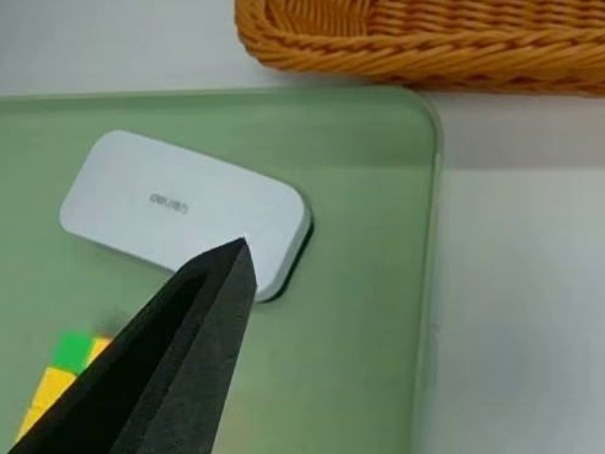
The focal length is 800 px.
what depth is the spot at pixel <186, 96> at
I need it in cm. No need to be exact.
Close to 48 cm.
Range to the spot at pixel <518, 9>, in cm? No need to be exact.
Roughly 43 cm.
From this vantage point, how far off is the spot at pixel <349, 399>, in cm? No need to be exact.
It's 39 cm away.
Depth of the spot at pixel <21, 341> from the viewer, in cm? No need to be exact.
It's 47 cm away.
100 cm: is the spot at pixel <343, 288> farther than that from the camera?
no
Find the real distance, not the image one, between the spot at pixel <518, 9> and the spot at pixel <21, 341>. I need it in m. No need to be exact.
approx 0.32 m
